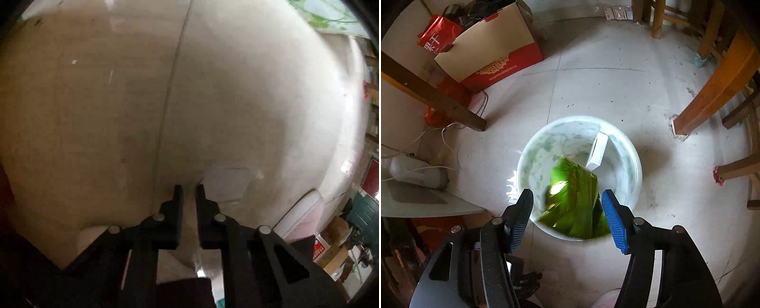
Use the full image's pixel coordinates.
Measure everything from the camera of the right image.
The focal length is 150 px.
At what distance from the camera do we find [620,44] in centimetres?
44.3

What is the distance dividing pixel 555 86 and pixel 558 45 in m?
0.268

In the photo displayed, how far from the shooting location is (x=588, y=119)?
211 millimetres

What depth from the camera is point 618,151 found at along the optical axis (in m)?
0.216

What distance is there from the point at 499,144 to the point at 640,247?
0.489m

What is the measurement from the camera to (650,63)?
0.396 m

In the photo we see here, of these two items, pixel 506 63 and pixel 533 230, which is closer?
pixel 533 230

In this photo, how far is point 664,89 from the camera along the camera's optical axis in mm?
366

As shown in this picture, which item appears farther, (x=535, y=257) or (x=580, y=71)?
(x=580, y=71)

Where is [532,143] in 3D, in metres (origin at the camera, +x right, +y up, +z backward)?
(-0.053, 0.022, -0.226)

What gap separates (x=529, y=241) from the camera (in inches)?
14.35

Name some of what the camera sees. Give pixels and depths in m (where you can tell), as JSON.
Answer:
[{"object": "white bin", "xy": [631, 165], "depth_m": 0.192}, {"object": "pale tiled floor", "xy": [617, 90], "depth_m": 0.402}, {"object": "red bag", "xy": [437, 35]}, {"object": "small white carton", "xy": [598, 151], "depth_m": 0.223}]

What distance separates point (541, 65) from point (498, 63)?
17.9 centimetres

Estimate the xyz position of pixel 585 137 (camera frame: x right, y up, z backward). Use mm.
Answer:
(35, 35, -264)

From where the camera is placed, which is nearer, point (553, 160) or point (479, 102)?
point (553, 160)

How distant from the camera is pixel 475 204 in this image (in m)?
0.434

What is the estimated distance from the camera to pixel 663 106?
1.171 feet

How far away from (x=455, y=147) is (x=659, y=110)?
0.797 meters
